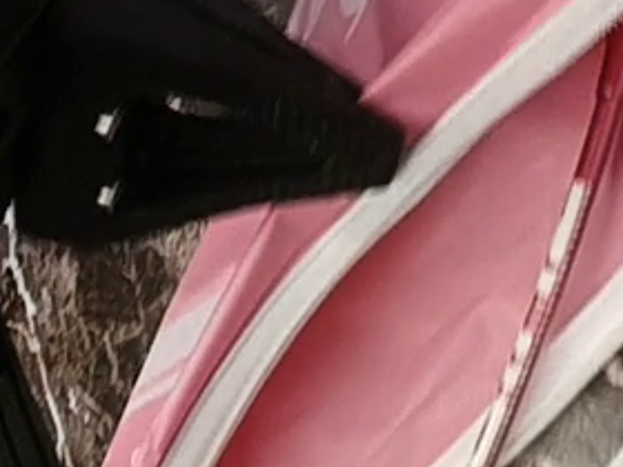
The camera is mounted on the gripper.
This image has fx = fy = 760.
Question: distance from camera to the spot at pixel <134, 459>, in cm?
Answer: The estimated depth of the spot at pixel <134, 459> from the camera is 22.3 centimeters.

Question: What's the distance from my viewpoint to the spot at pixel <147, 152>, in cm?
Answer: In camera coordinates, the spot at pixel <147, 152> has a depth of 17.0 centimeters.

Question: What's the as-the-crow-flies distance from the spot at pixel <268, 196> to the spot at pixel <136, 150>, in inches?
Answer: The 3D distance between the spot at pixel <268, 196> and the spot at pixel <136, 150> comes to 1.2 inches.

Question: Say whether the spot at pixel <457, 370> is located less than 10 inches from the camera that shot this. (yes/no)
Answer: yes

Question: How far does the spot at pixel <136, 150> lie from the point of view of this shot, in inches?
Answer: From the lens, the spot at pixel <136, 150> is about 6.6 inches away.

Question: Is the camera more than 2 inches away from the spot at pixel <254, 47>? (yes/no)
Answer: yes

